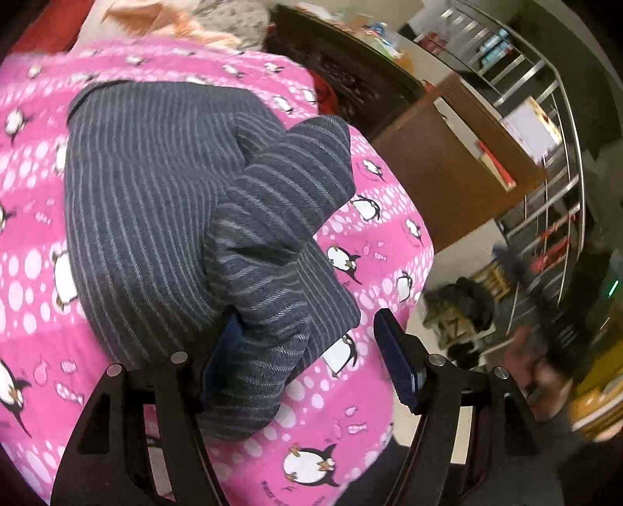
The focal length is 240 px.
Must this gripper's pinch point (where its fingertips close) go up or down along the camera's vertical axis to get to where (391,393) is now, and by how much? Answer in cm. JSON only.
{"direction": "down", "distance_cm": 13.2}

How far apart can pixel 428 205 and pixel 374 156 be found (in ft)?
0.739

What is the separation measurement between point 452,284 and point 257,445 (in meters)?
1.631

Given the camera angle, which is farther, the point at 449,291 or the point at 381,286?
the point at 449,291

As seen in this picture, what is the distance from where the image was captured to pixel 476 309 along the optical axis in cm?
120.7

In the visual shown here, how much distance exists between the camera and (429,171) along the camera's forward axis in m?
0.560

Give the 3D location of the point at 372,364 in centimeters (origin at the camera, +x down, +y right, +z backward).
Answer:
(12.6, 7.3, -24.4)

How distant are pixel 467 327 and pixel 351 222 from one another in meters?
1.402

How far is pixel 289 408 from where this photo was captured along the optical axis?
166 mm

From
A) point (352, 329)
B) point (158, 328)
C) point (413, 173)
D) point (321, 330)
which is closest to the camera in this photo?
point (158, 328)

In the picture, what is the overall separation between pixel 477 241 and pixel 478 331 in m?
0.587

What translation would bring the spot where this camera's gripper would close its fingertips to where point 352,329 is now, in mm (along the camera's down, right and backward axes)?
(51, 50, -124)

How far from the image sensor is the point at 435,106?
513 mm

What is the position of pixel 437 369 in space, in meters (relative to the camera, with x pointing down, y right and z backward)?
(0.039, 0.044, -0.065)

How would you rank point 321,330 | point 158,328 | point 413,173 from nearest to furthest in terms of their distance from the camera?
point 158,328 → point 321,330 → point 413,173

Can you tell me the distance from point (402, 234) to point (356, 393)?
26.3cm

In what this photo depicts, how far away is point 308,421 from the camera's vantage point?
0.547ft

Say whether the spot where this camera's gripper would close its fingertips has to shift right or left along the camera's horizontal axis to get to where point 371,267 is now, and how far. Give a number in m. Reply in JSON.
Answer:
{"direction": "right", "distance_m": 0.088}

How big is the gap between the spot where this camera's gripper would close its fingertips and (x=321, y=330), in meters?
0.070

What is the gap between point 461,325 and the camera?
1.266m

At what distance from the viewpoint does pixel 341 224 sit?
12.57 inches

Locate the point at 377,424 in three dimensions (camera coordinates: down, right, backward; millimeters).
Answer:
(182, 73, -200)

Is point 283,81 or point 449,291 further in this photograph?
point 449,291

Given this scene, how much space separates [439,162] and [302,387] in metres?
0.617

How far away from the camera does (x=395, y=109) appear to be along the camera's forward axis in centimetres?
66.2

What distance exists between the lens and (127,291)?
97 mm

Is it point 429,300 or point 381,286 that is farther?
point 429,300
